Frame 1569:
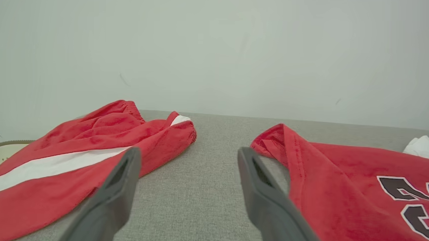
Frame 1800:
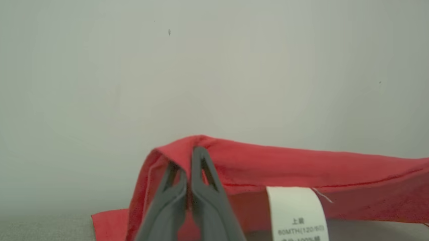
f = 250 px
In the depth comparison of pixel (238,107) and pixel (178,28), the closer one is pixel (178,28).
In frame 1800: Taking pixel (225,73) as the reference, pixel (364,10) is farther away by 11.1 centimeters.
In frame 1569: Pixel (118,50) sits 60.5 centimeters from the camera.
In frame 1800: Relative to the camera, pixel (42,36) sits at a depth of 33.2 centimeters.
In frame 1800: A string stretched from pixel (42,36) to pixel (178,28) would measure 21.2 centimeters.
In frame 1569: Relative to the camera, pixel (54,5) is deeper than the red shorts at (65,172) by 29.8 centimeters.
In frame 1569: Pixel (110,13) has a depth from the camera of 57.4 centimeters.
